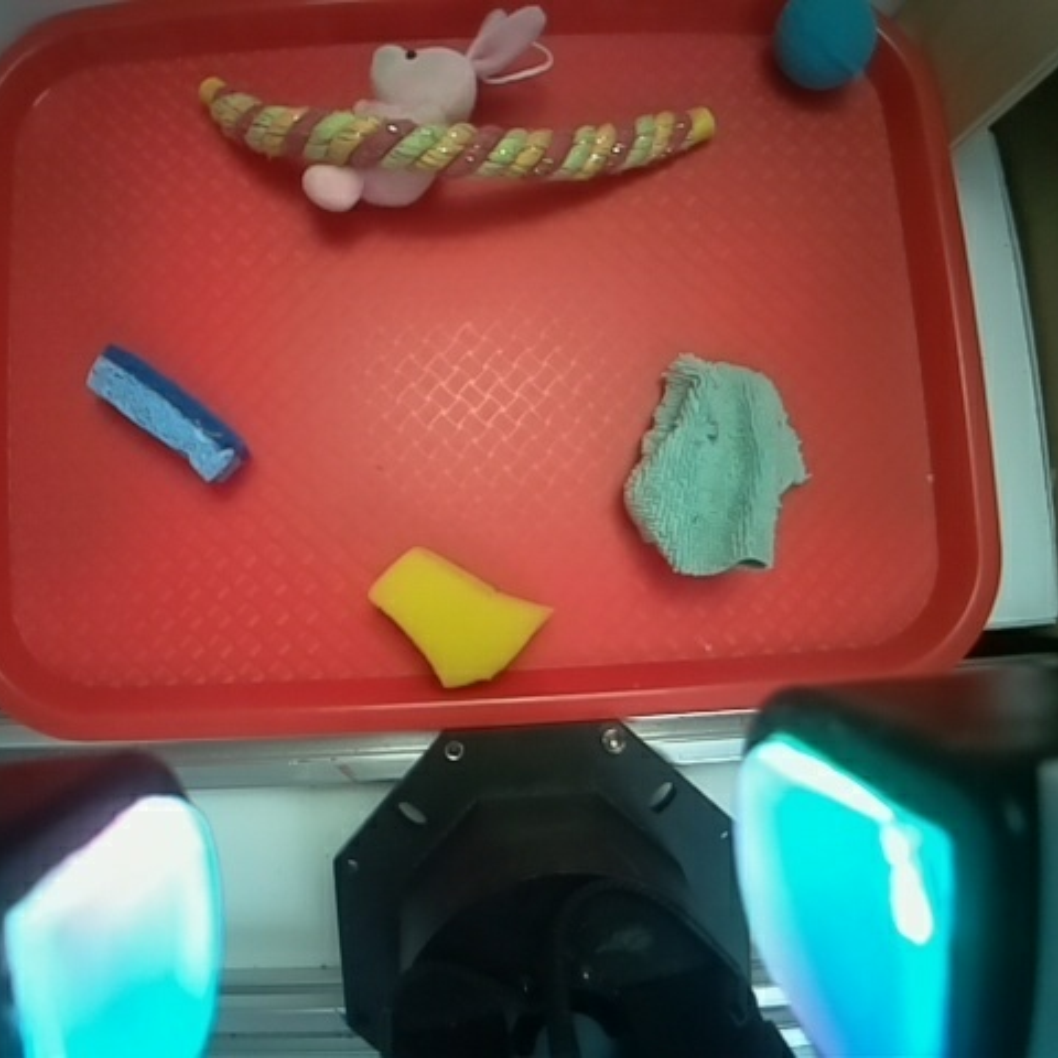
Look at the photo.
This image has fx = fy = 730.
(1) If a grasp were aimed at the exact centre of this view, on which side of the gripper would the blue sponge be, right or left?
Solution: Left
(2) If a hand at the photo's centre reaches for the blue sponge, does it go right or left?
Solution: Left
